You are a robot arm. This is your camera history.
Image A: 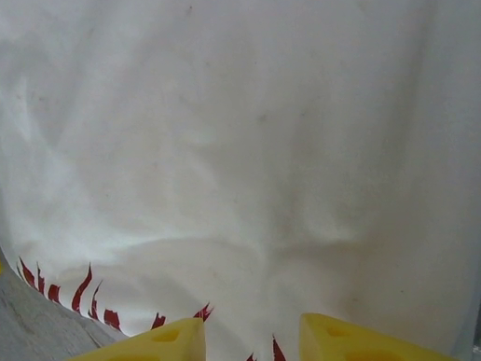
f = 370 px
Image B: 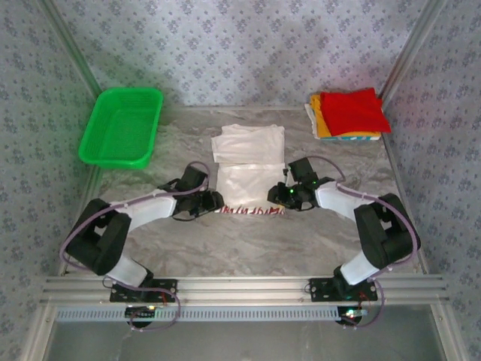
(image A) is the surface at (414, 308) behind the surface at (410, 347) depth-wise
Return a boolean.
True
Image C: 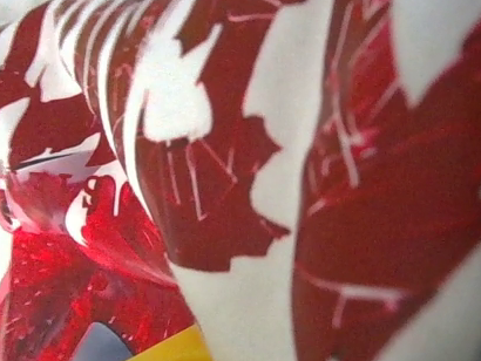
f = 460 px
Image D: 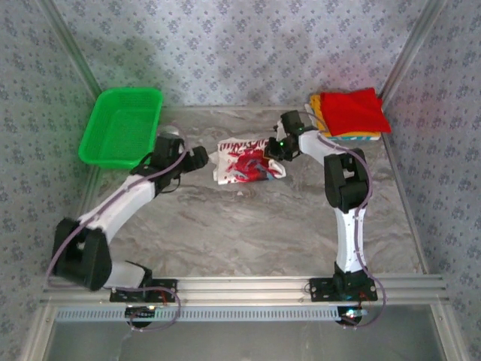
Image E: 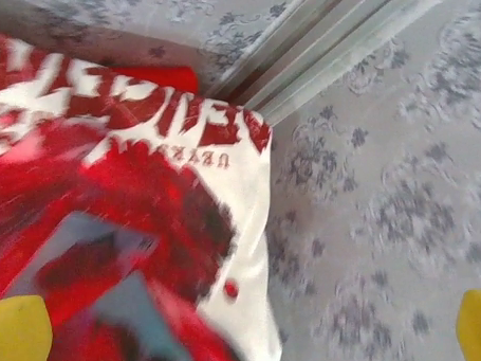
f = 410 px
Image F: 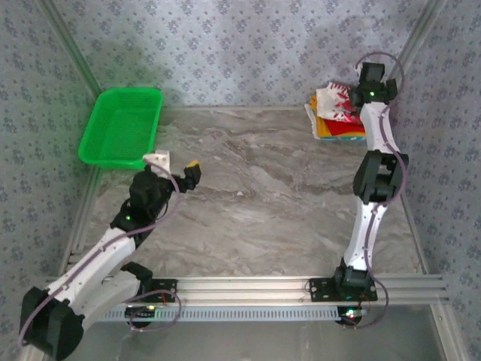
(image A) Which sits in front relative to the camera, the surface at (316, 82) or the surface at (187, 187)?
The surface at (316, 82).
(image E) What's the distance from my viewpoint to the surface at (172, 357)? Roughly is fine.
7 inches.
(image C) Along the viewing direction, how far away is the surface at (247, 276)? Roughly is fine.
2 inches.
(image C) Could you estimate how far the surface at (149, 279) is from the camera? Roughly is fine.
4 inches.
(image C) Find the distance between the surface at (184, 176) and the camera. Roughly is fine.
3 inches.
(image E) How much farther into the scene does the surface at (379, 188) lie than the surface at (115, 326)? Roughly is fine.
3 inches.
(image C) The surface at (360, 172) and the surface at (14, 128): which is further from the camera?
The surface at (14, 128).
